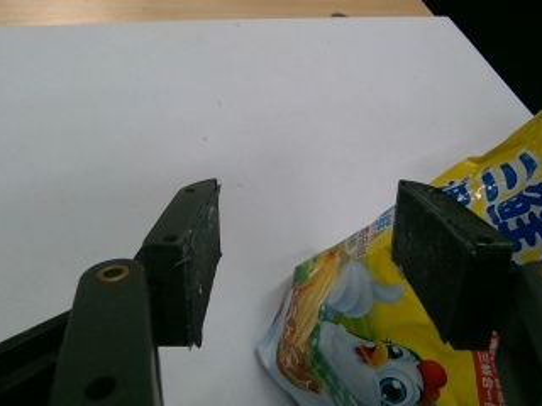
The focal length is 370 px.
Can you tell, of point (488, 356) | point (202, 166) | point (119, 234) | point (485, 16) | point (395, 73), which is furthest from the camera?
point (485, 16)

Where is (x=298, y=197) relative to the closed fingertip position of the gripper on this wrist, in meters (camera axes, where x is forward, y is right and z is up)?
(0.168, 0.011, 0.006)

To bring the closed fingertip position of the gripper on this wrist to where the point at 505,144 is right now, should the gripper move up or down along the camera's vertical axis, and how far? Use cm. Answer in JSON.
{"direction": "up", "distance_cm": 2.5}

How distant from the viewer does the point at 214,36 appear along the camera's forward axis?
12.83 inches

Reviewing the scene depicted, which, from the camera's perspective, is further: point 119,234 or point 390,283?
point 119,234

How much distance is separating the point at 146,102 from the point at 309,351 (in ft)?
0.65

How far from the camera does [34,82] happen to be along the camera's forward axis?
0.23 m

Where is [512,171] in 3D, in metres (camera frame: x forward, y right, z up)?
(0.132, 0.087, 0.011)

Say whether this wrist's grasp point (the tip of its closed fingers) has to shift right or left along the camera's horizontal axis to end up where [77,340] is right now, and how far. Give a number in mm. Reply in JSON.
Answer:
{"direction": "left", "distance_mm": 38}

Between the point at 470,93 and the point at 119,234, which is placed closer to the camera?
the point at 119,234

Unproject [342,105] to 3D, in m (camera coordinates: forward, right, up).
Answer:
(0.358, 0.070, 0.095)

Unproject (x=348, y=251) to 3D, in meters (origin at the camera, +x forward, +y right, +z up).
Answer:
(0.184, 0.038, -0.024)

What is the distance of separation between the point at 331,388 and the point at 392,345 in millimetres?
38

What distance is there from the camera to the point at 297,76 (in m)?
0.35

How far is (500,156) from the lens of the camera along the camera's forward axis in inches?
5.56

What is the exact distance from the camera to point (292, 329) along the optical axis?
7.26 inches

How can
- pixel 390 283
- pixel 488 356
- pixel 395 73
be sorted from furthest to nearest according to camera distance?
1. pixel 395 73
2. pixel 390 283
3. pixel 488 356

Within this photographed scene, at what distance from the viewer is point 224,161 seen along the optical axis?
0.27 metres

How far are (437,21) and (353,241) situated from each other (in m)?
0.52

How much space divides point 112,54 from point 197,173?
112 mm

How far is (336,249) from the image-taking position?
20.0 centimetres

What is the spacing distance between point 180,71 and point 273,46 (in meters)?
0.11

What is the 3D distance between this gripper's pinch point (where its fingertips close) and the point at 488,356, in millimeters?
81

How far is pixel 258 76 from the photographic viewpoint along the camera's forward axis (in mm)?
325

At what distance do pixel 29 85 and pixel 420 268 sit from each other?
251 mm

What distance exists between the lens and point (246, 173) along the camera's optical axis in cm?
26.8

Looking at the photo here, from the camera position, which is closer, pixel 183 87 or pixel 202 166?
pixel 202 166
